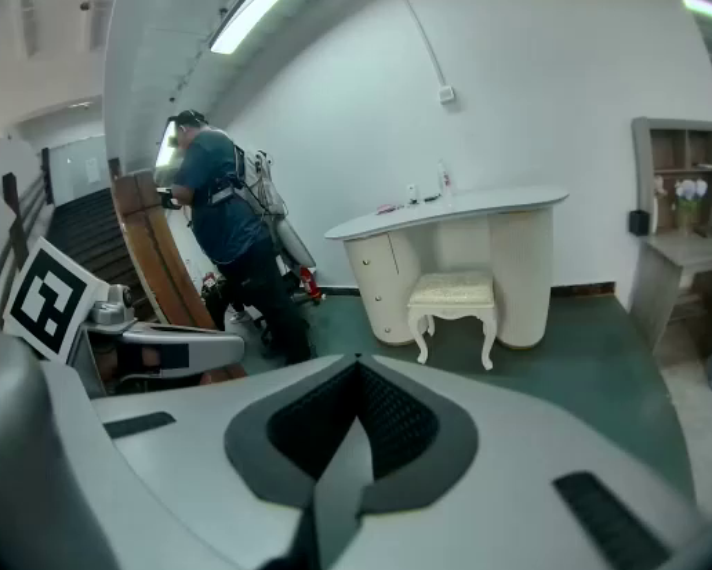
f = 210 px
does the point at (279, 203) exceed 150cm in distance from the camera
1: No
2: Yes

1

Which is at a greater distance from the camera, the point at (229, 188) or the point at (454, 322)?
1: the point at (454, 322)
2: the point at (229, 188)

1

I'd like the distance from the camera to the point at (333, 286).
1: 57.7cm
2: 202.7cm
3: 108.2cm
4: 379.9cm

2

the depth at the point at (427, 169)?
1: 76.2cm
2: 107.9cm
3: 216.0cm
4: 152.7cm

2

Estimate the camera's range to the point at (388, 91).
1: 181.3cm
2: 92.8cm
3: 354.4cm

2

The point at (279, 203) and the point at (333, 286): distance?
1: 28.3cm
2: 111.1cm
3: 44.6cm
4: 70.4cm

2

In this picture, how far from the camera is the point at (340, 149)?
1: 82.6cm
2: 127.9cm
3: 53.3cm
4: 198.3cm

2

